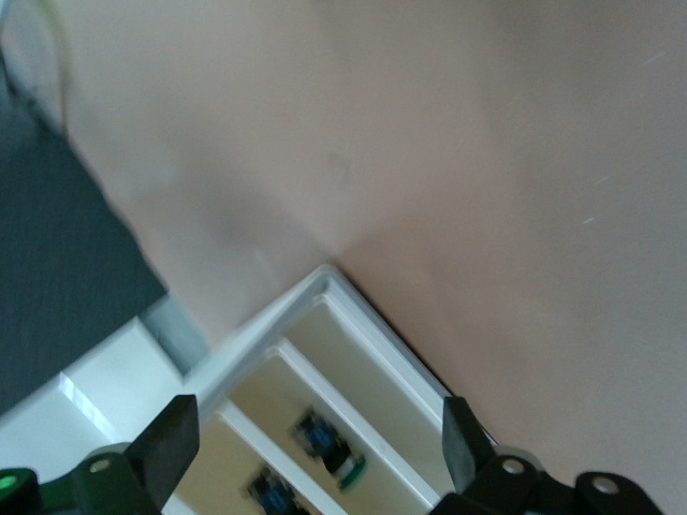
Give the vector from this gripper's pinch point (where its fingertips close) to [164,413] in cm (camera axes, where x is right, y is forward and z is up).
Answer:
(-4.8, -3.2, 1.4)

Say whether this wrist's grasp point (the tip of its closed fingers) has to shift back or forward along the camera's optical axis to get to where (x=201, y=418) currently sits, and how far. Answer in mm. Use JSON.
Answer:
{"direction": "forward", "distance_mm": 134}

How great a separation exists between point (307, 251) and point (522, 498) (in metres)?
0.336

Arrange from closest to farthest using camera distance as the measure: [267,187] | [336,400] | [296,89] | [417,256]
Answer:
1. [296,89]
2. [417,256]
3. [336,400]
4. [267,187]

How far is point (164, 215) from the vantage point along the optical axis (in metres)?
0.561

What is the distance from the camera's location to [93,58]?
436 millimetres

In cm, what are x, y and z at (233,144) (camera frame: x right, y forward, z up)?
(-10.4, 38.2, 10.9)

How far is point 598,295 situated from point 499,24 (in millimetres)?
168

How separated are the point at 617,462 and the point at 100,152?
2.222 feet

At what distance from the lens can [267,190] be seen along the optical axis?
392 millimetres

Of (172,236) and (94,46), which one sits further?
(172,236)

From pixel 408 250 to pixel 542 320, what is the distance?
109mm

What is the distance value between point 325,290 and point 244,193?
0.131 m

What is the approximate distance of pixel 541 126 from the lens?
0.218 meters

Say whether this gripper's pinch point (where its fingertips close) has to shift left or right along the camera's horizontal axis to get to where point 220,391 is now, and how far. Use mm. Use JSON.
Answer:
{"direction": "left", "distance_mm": 83}

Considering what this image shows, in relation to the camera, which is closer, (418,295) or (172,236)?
(418,295)

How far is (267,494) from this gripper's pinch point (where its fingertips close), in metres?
0.246

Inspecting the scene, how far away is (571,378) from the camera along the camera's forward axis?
30.6cm

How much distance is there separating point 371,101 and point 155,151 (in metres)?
0.314

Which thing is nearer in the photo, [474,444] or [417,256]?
[474,444]

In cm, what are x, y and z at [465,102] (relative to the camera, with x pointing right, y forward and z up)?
(6.7, 23.4, 9.0)

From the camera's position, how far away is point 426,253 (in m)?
0.321

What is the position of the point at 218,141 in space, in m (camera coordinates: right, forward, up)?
(-0.121, 0.392, 0.115)

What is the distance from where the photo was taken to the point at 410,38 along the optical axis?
23.1 centimetres

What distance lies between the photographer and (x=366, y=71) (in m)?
0.259

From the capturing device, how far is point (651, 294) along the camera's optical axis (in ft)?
0.771

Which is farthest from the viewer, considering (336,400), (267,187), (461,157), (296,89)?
(267,187)
